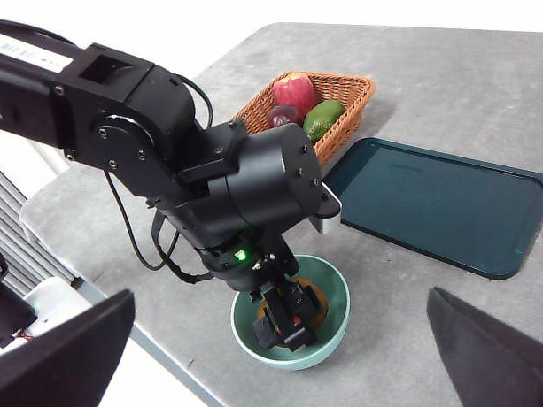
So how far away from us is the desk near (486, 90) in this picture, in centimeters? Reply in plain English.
The camera is separated from the desk near (486, 90) by 61.8 cm.

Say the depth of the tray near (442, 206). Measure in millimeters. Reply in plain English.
The depth of the tray near (442, 206) is 483 mm.

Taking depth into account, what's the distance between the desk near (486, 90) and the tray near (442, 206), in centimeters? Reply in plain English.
The straight-line distance between the desk near (486, 90) and the tray near (442, 206) is 25.8 cm.

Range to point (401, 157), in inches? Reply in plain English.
The camera sees point (401, 157) at a depth of 22.1 in.

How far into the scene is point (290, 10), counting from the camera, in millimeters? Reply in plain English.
The depth of point (290, 10) is 1016 mm.

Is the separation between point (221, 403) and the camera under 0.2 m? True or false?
false

